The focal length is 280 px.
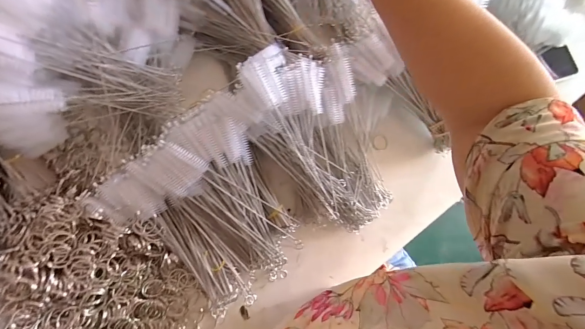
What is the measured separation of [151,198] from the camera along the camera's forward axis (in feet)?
1.09

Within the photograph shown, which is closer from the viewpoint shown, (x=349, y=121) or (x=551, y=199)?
(x=551, y=199)

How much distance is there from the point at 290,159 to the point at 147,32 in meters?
0.24

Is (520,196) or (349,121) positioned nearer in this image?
(520,196)

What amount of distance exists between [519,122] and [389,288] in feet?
0.53

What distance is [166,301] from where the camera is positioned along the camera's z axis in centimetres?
34.9

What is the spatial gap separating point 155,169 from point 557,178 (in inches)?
13.78

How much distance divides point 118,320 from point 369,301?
0.30 meters

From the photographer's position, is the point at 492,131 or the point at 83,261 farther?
the point at 83,261

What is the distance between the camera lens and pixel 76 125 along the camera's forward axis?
38.2cm

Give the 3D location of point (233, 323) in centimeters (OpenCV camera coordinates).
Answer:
(-7.8, 20.9, 36.8)

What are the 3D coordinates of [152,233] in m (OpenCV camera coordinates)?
(-0.168, 0.083, 0.337)

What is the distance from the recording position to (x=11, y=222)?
315 millimetres

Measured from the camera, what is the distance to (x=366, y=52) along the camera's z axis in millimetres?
357

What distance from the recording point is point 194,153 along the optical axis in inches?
12.63

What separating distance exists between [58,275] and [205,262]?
153 millimetres

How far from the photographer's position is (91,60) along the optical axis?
30.8 centimetres

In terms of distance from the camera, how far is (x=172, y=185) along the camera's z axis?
1.069 ft

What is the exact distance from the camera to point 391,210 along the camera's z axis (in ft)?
1.39

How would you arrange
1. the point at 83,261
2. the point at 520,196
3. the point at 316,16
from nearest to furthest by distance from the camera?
the point at 520,196, the point at 83,261, the point at 316,16

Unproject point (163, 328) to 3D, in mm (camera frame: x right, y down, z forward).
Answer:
(-161, 204, 350)

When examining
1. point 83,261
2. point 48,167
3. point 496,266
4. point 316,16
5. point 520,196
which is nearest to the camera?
point 496,266

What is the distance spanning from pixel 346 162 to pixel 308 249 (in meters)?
0.13
